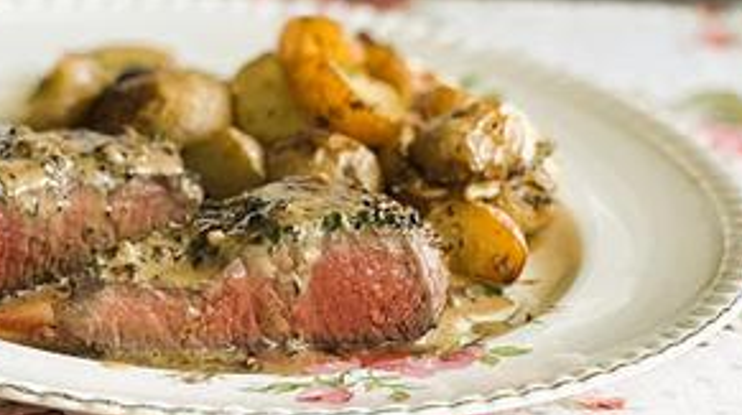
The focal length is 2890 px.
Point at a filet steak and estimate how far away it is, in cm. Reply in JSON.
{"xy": [266, 276], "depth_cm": 67.0}
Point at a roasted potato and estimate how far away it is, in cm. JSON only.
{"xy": [85, 82], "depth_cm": 79.9}
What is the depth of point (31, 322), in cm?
68.6
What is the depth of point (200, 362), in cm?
66.8
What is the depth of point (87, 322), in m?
0.66
